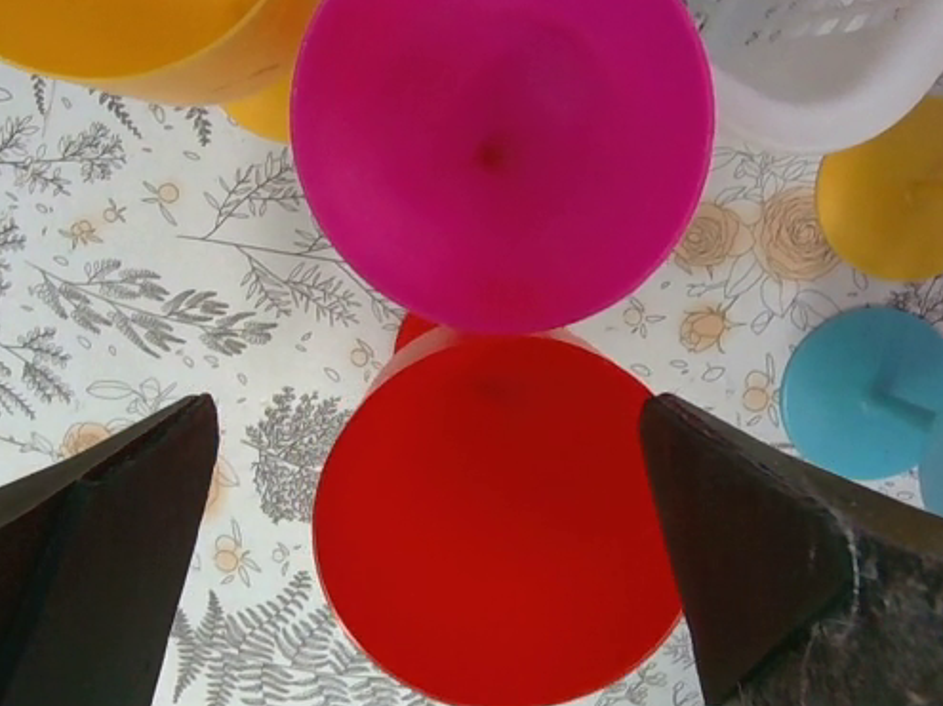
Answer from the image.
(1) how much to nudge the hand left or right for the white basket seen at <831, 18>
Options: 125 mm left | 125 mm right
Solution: 125 mm right
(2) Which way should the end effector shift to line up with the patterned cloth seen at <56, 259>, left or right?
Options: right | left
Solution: left
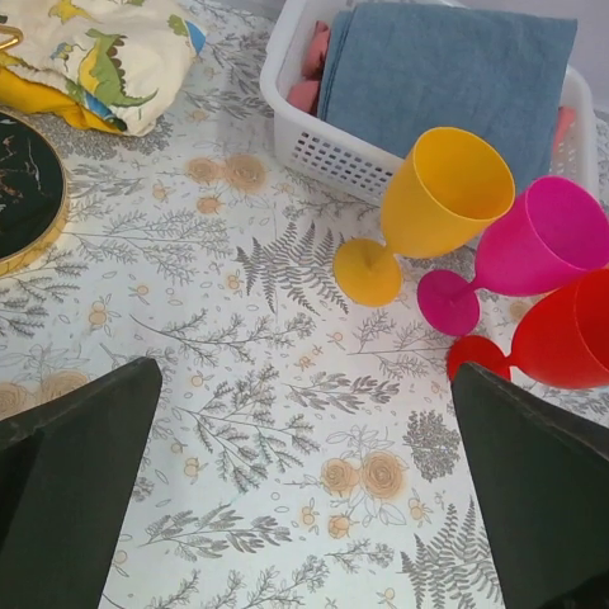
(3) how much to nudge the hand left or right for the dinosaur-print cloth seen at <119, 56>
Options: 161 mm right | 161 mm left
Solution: 161 mm left
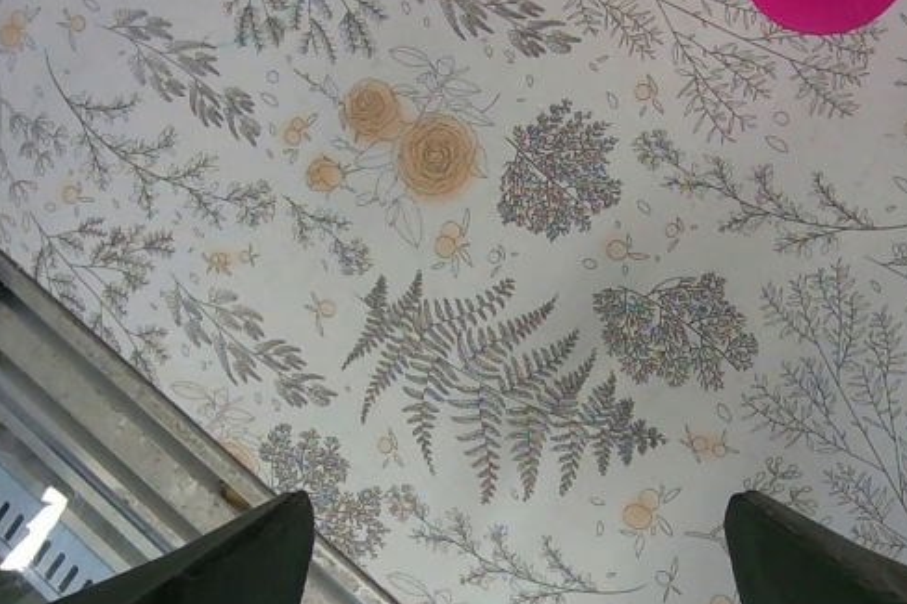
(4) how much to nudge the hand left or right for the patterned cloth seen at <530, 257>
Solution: 3 mm right
